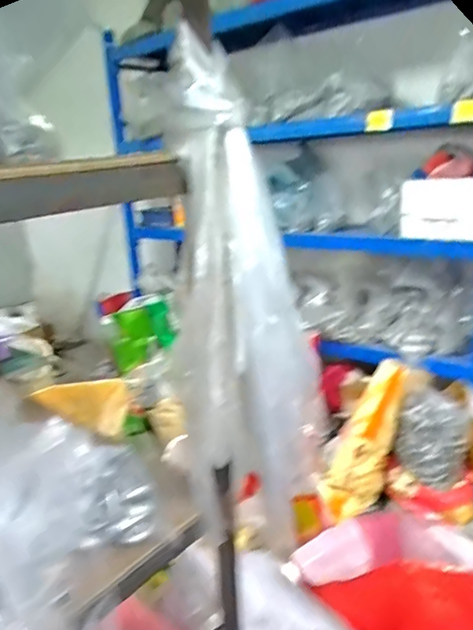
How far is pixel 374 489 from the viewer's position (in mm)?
1844

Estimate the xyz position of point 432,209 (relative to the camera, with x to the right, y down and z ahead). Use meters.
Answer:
(0.679, -0.365, 1.758)

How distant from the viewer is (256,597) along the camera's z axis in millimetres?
777

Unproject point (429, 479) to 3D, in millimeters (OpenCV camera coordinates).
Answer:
(674, 576, 1748)

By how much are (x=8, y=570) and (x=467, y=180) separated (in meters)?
1.680

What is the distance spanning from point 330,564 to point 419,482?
2.811 ft

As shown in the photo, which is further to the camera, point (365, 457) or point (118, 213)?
point (118, 213)

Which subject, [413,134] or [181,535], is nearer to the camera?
[181,535]

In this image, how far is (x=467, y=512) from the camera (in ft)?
5.703

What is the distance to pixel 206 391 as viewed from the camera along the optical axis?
481mm

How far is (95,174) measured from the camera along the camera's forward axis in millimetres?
377

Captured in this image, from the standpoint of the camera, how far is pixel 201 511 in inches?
21.71

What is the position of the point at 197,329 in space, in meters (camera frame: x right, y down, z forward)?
(-0.037, 0.014, 0.467)

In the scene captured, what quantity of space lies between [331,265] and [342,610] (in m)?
1.440

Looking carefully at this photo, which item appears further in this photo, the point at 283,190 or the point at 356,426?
the point at 283,190

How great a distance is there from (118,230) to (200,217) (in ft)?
7.222

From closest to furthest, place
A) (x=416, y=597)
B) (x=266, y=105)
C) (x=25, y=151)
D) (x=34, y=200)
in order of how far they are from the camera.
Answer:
(x=34, y=200) < (x=25, y=151) < (x=416, y=597) < (x=266, y=105)

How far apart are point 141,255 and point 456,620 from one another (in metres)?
2.299

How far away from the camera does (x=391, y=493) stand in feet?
5.943

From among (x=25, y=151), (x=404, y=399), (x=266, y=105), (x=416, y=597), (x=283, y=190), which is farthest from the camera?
(x=283, y=190)

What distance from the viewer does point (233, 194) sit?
1.470 ft

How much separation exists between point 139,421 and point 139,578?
76.14 inches

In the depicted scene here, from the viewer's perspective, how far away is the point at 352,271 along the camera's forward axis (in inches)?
82.70
